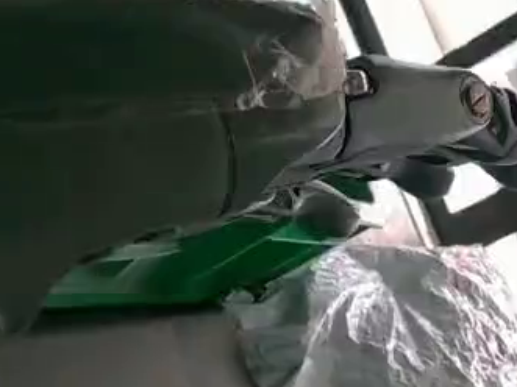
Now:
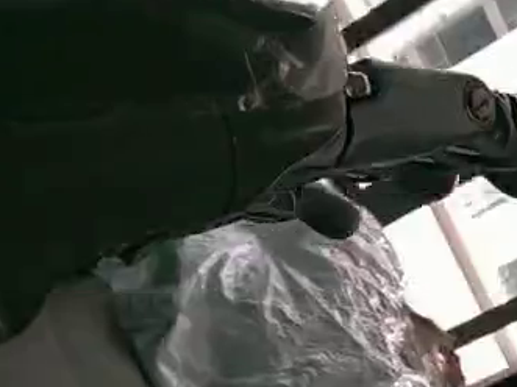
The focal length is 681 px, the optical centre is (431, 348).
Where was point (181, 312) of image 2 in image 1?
[308, 354]
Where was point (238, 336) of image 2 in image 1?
[361, 381]
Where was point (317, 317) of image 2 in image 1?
[439, 364]
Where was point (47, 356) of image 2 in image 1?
out of view
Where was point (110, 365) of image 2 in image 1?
out of view
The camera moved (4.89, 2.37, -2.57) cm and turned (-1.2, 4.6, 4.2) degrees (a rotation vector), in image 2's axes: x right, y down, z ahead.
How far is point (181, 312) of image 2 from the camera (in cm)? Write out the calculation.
In image 1: (308, 354)
Lens distortion: small
Corrected for the turn = (308, 354) rotated by (1.2, -4.6, -4.2) degrees = (251, 351)
Shift in x = 251 − 181 = 70 px
Pixels from centre = 251 − 431 = -180 px
Depth = (focal length × move right − pixels from centre × move ahead) ÷ shift = (681 × 4.89 − (-180) × (-2.57)) ÷ 70 = (3330.09 − 462.6) ÷ 70 = 2867.49 ÷ 70 = 41.0 cm
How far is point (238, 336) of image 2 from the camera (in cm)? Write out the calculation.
In image 1: (361, 381)
Lens distortion: small
Corrected for the turn = (361, 381) rotated by (1.2, -4.6, -4.2) degrees = (307, 374)
Shift in x = 307 − 238 = 69 px
Pixels from centre = 307 − 431 = -124 px
Depth = (focal length × move right − pixels from centre × move ahead) ÷ shift = (681 × 4.89 − (-124) × (-2.57)) ÷ 69 = (3330.09 − 318.68) ÷ 69 = 3011.41 ÷ 69 = 43.6 cm
